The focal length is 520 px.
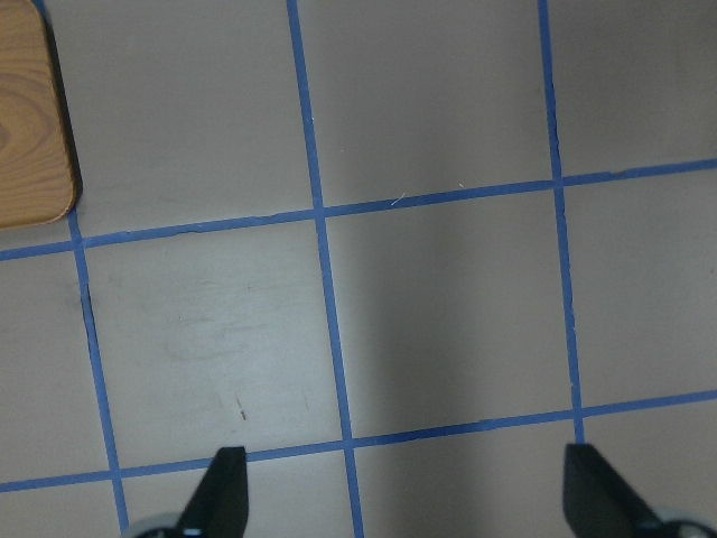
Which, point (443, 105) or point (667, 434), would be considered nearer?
point (443, 105)

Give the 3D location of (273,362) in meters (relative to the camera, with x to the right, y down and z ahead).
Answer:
(-0.091, 0.096, 0.526)

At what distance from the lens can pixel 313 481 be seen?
538 mm

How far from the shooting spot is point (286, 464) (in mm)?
535

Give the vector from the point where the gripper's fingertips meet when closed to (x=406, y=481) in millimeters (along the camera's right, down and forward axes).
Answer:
(33, 164, 380)

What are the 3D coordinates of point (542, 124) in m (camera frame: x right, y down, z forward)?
(0.178, -0.142, 0.513)

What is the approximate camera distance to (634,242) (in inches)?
20.66

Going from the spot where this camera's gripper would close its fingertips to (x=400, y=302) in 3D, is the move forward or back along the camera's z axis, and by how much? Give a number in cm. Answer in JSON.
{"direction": "forward", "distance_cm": 36.4}

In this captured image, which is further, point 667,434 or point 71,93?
point 667,434

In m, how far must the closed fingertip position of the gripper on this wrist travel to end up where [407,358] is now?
0.37

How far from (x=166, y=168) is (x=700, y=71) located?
0.54 m

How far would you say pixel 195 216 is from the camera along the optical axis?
0.51 m

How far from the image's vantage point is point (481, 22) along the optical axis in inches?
19.80

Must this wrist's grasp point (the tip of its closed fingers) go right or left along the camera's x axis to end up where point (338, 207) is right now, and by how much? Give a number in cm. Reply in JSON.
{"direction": "left", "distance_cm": 3.6}

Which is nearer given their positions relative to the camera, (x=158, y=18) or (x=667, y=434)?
(x=158, y=18)

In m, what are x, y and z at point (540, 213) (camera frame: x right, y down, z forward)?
(0.178, -0.055, 0.520)

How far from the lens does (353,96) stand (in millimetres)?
506

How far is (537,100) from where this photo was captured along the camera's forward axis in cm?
51.1

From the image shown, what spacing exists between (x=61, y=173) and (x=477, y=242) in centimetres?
41.4

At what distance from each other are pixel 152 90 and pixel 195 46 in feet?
0.19

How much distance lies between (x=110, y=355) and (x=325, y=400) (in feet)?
0.73

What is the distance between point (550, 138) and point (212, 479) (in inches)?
18.98

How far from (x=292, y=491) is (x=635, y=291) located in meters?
0.41

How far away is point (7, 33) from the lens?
0.49 meters

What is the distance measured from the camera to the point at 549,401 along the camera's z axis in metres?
0.54
